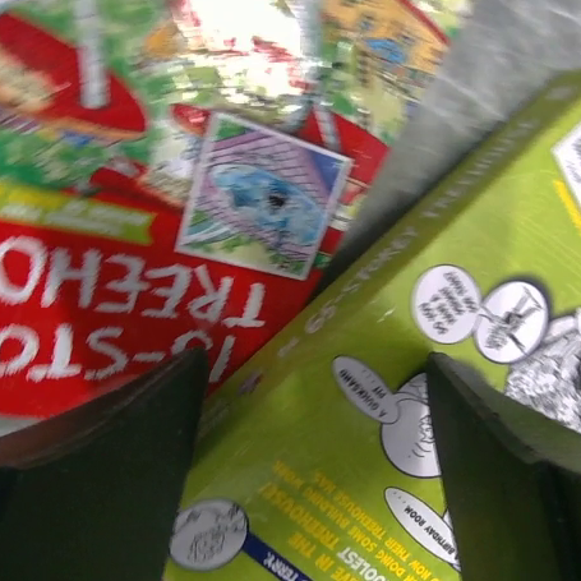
Could you estimate how far the red Treehouse book at pixel 42,272 is from the camera? Report lengths in cm. No need to be exact. 12 centimeters
to reach the red Treehouse book at pixel 42,272 do the jaws go right? Write 1 for yes and 0 for no. 0
